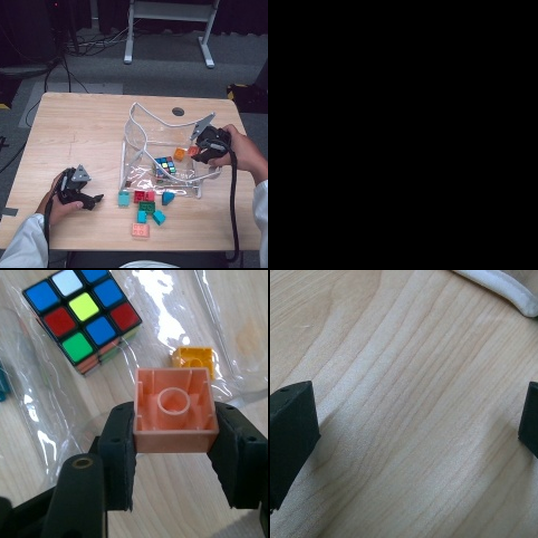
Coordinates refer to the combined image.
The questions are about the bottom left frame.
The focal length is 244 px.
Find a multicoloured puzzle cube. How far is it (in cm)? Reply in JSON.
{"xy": [80, 318], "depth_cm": 15.5}
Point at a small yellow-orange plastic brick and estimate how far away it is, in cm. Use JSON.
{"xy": [193, 359], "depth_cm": 21.2}
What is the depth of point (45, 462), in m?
0.202
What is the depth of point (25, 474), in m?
0.199
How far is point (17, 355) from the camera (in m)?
0.198
